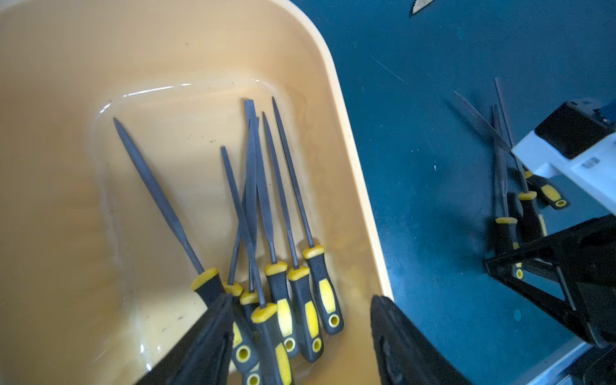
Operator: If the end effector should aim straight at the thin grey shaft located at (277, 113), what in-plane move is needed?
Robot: You'd go 0.022 meters left and 0.060 meters up.
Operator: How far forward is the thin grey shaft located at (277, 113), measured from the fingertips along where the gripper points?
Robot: 0.115 meters in the pointing direction.
